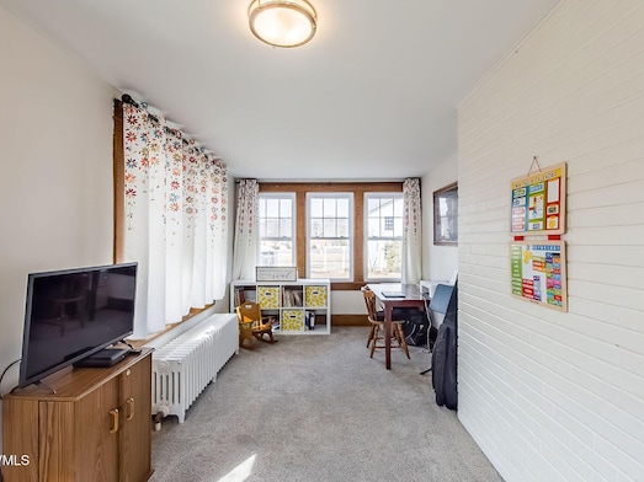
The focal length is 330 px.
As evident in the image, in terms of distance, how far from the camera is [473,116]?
7.48 ft

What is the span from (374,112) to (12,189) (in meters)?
2.28

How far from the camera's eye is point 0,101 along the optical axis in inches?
57.6

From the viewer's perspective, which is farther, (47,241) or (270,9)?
(47,241)

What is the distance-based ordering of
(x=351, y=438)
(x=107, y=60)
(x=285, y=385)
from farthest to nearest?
1. (x=285, y=385)
2. (x=351, y=438)
3. (x=107, y=60)

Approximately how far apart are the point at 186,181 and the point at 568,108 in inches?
119

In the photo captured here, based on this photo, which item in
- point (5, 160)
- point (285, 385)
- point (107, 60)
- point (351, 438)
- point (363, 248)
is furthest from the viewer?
point (363, 248)

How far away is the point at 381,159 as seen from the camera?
4086 mm

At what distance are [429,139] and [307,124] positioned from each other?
1310 millimetres

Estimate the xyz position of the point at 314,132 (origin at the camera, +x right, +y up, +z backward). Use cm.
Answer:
(-7, 102, -307)

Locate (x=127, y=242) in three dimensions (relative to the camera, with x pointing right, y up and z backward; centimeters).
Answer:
(-136, -1, -230)

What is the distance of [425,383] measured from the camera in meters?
3.23

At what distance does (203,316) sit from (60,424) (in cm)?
259

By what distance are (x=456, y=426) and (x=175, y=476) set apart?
1952 mm

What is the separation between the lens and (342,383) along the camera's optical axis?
3237 mm

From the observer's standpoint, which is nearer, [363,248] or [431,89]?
[431,89]

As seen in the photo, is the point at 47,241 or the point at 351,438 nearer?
the point at 47,241

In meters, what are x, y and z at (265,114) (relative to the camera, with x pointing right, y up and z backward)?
(-0.46, 1.02, -2.65)

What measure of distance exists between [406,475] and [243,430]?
119cm

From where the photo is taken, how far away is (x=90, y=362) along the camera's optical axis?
1.71 m

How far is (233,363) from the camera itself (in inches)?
147

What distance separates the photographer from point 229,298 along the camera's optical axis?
16.1 feet

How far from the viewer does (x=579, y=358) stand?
4.43 ft
